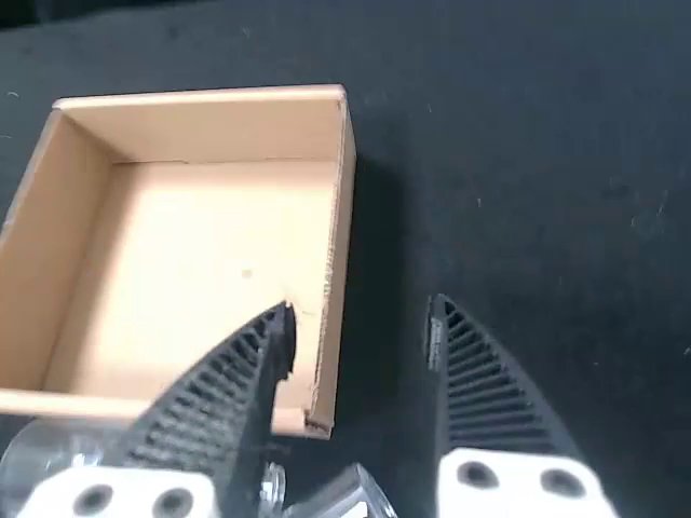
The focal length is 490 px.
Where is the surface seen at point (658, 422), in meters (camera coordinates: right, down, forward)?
(0.125, 0.067, 0.192)

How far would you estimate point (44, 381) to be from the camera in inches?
10.11

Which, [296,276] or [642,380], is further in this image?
[296,276]

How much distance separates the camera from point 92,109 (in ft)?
0.86

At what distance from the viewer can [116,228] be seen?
290 millimetres

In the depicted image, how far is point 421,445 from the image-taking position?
0.21 metres

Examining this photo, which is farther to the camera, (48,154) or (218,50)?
(218,50)

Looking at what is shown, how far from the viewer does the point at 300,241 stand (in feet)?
0.86

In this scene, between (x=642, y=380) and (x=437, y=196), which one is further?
(x=437, y=196)

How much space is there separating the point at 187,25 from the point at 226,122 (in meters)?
0.13

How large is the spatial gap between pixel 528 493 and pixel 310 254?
19.0 cm

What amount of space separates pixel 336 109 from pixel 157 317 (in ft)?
0.47

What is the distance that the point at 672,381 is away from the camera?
0.20 metres

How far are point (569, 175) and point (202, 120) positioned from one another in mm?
189

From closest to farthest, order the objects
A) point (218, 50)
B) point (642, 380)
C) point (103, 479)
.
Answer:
point (103, 479) < point (642, 380) < point (218, 50)

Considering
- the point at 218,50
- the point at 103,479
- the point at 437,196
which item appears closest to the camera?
the point at 103,479

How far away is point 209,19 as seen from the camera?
346mm

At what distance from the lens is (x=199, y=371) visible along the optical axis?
0.10m

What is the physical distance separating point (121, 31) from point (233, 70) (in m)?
0.10

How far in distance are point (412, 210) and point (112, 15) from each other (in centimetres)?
28.5

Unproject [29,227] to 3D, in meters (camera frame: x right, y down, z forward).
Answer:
(-0.155, -0.013, 0.246)

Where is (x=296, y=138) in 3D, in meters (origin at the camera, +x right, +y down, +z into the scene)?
(-0.023, -0.062, 0.267)

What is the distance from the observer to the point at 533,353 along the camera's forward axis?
0.21 m
